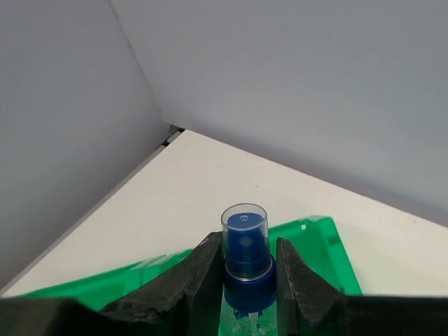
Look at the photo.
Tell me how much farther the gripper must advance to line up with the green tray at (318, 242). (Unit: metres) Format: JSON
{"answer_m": 0.043}
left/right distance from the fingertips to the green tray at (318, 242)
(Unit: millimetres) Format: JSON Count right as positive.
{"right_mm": 41}
